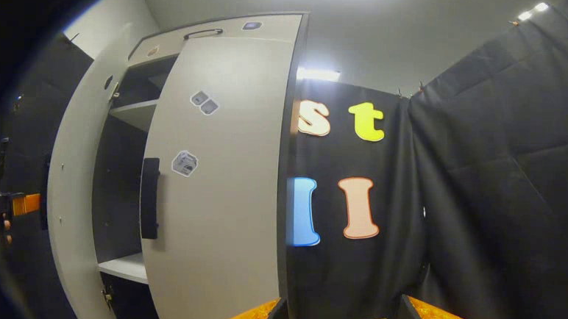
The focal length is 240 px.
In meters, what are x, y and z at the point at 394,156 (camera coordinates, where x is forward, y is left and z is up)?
(1.096, -0.552, 0.029)

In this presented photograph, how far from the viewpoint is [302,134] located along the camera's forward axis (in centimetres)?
109.1

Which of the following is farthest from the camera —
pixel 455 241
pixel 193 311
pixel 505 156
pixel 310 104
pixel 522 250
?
pixel 310 104

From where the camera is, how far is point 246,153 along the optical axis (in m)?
0.400

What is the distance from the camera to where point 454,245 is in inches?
27.49

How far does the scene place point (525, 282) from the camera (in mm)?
330

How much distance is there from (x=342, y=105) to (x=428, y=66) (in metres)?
1.833

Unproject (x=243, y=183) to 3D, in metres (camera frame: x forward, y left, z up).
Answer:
(0.386, 0.067, -0.042)

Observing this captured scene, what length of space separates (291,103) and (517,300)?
3.089 feet

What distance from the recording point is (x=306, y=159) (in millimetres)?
1041

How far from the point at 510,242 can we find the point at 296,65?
86.0 cm

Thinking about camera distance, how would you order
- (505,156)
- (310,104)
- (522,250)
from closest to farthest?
(522,250), (505,156), (310,104)

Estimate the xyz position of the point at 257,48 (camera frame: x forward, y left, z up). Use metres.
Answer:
(0.471, 0.074, 0.281)

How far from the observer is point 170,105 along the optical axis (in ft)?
1.332

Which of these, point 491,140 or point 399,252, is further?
point 399,252

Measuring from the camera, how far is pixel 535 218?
372mm

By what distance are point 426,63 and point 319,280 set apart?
264.5cm

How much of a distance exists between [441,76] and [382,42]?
55.91 inches

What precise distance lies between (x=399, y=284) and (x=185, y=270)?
964 millimetres

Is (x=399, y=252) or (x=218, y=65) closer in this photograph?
(x=218, y=65)

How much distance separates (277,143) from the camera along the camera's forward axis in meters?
0.413

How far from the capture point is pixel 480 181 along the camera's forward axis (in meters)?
0.640

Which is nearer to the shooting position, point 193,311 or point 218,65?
point 193,311
